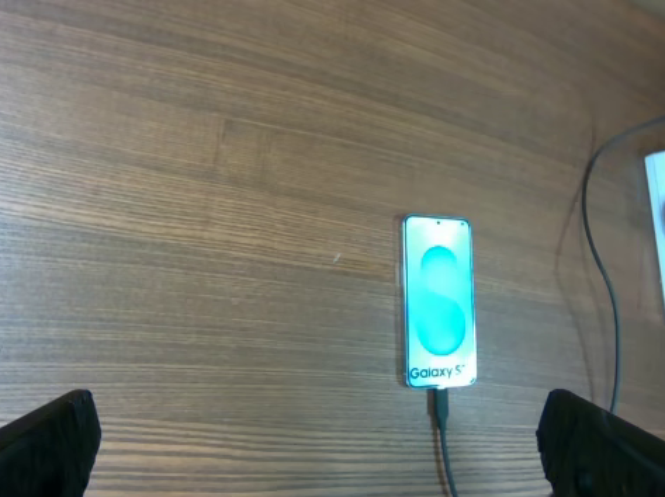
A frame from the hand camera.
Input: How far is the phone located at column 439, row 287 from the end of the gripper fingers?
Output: 31.5 centimetres
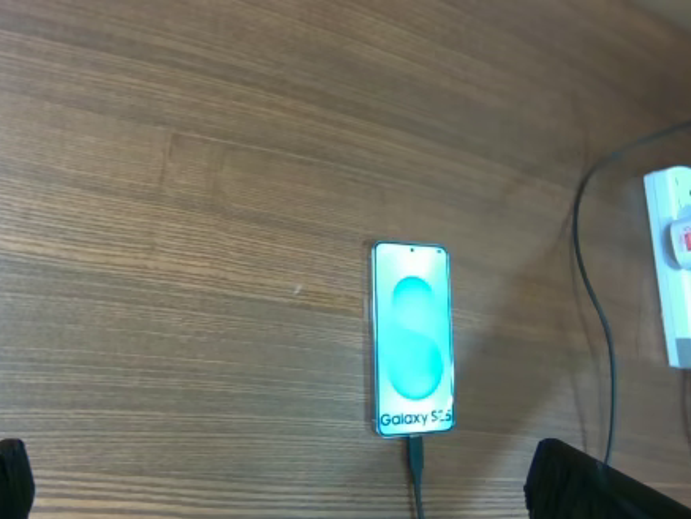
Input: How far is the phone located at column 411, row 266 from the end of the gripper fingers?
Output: 32.2 centimetres
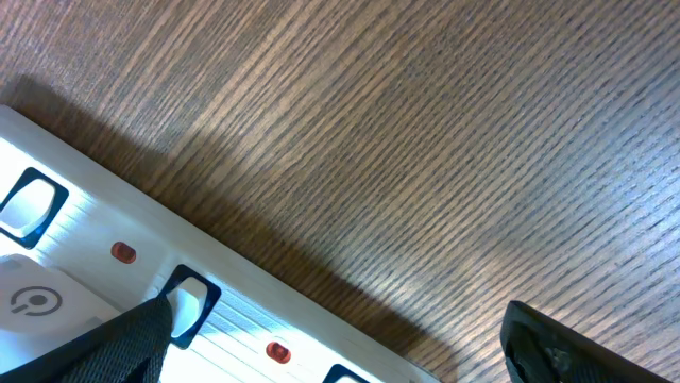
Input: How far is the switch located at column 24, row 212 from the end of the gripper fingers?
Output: 9.7 centimetres
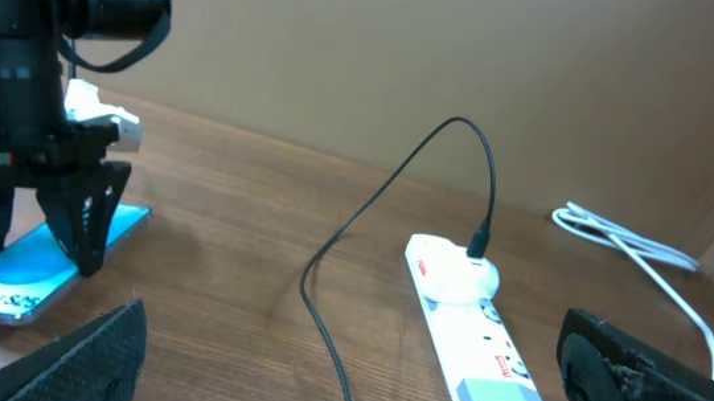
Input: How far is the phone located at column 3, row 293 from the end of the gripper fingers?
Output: 28.0 centimetres
